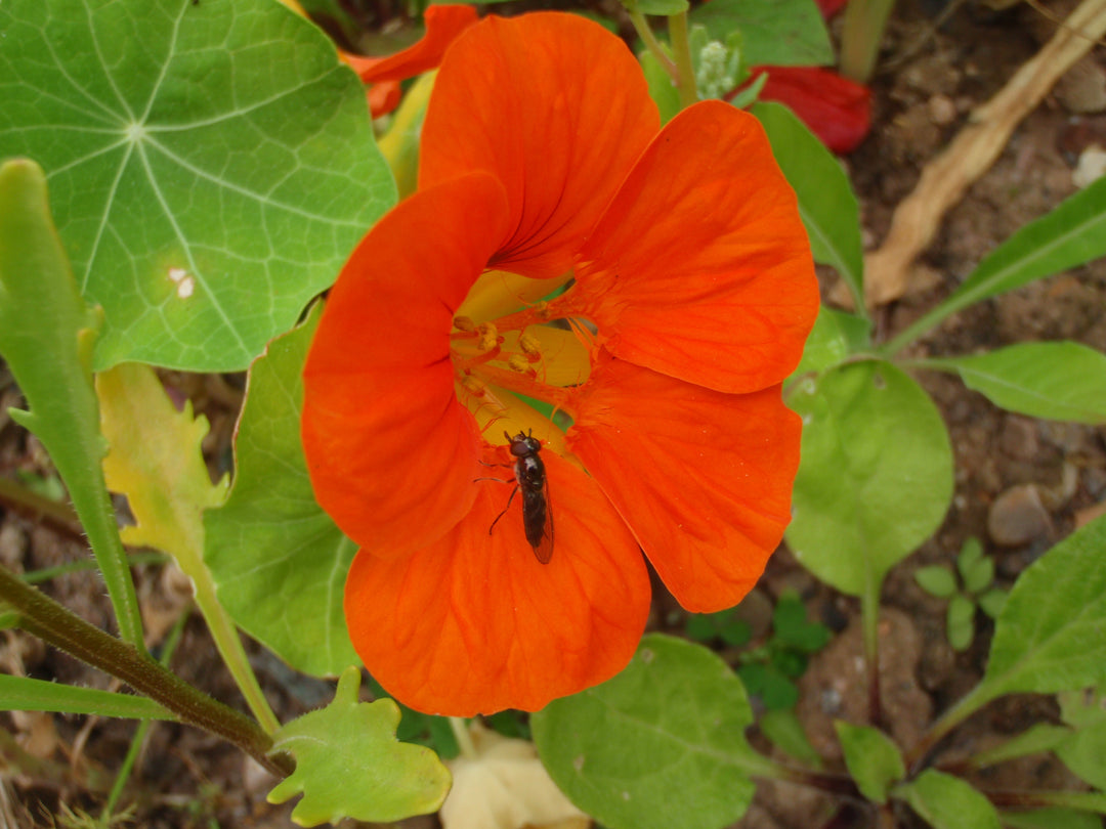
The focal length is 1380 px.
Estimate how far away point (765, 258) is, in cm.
11.5
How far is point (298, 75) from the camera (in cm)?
12.6
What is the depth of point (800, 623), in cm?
15.6
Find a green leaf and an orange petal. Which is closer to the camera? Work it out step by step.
Green leaf: at (280, 524), depth ≈ 12.5 cm
Orange petal: at (398, 372), depth ≈ 10.3 cm
Depths: 10.3 < 12.5
Answer: orange petal
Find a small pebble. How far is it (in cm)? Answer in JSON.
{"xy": [1018, 517], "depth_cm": 16.0}
